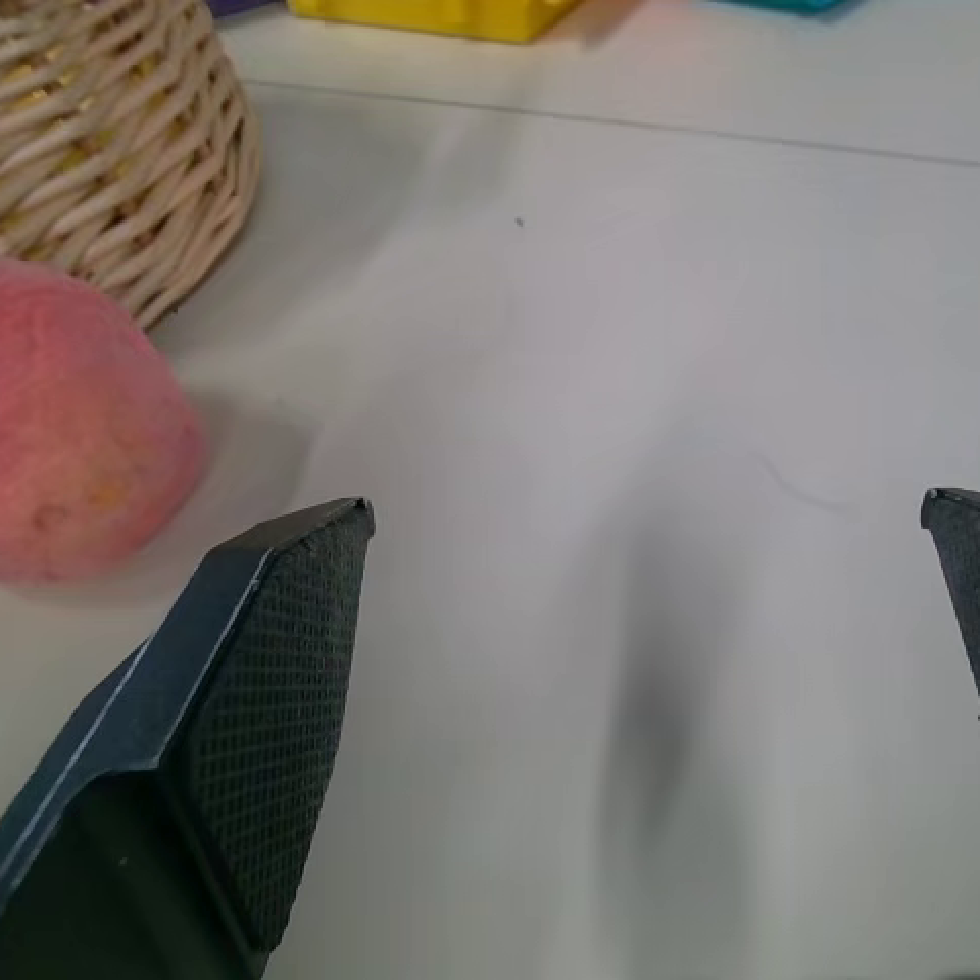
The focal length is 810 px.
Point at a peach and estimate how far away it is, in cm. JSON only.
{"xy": [47, 448], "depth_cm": 15.2}
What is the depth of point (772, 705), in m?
0.155
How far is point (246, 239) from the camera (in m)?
0.272
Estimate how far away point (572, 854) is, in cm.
13.9
